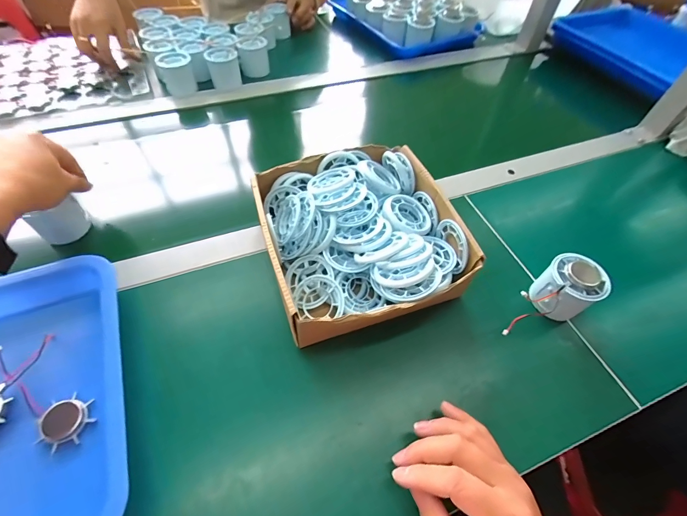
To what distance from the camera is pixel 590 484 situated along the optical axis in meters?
0.74

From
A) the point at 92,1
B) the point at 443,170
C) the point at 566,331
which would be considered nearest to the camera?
the point at 566,331

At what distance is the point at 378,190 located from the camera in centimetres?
39.4

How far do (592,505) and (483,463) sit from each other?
79.8 cm

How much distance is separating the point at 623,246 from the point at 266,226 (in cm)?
82.8

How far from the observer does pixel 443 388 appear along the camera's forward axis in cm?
32.0

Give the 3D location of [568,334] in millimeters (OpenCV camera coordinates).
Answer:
(238, 81, 353)

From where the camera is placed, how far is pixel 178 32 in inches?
24.63

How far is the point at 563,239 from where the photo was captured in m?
0.92

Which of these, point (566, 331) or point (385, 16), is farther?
point (385, 16)

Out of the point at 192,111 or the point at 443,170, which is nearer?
the point at 192,111

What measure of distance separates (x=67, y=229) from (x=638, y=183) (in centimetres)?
91.5

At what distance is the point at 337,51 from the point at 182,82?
626 millimetres

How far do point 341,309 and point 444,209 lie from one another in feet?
0.51

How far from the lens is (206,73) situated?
588 mm

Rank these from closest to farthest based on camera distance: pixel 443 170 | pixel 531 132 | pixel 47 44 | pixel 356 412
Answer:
pixel 356 412 < pixel 47 44 < pixel 531 132 < pixel 443 170

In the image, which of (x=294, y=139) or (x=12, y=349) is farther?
(x=294, y=139)

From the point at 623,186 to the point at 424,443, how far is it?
702mm

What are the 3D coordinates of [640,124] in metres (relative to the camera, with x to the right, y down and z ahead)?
(0.525, -0.236, 0.590)

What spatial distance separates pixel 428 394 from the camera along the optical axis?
31.6 cm

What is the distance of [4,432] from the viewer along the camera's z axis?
273 millimetres

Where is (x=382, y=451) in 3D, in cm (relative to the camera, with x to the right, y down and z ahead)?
(3.4, 16.7, 28.8)

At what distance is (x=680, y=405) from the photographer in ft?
1.89
